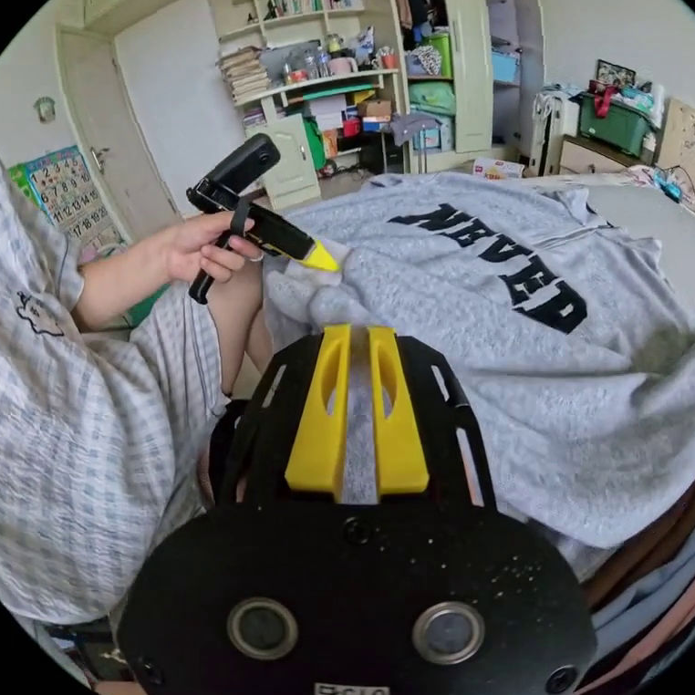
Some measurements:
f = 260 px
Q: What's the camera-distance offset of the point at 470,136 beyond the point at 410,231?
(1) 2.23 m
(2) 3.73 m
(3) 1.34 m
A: (3)
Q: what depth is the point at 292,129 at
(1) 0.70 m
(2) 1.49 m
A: (2)
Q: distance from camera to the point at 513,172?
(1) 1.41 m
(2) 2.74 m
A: (1)
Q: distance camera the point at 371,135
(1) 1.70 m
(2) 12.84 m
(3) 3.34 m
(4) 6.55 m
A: (1)
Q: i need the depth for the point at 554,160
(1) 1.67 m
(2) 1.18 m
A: (2)
